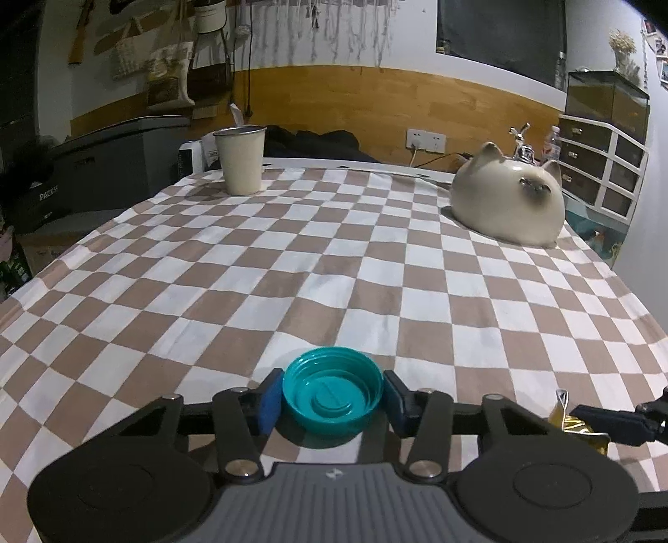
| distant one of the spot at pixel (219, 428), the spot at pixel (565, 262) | the spot at pixel (565, 262) |
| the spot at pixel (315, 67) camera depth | 103.0 centimetres |
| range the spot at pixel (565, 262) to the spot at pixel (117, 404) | 47.0 centimetres |
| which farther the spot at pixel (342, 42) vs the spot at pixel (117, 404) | the spot at pixel (342, 42) |
